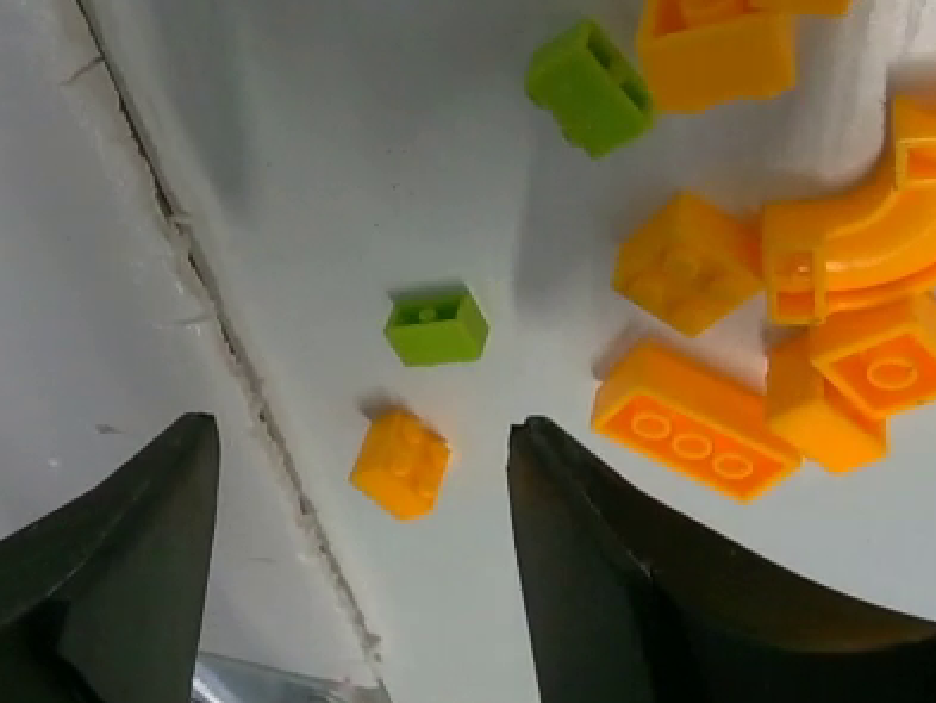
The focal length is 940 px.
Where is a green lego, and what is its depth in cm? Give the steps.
Location: (582, 79)
Opposite edges: (548, 43), (631, 139)
Apparent span = √((631 − 548)² + (139 − 43)²) = 127 px
Actual span ≈ 1.7 cm
Depth = focal length × actual span / apparent span = 940 × 1.7 / 127 = 12.6 cm
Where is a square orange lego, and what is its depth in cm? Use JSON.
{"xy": [894, 358], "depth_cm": 13.3}
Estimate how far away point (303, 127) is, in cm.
15.1
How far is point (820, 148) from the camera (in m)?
0.13
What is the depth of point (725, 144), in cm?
13.0
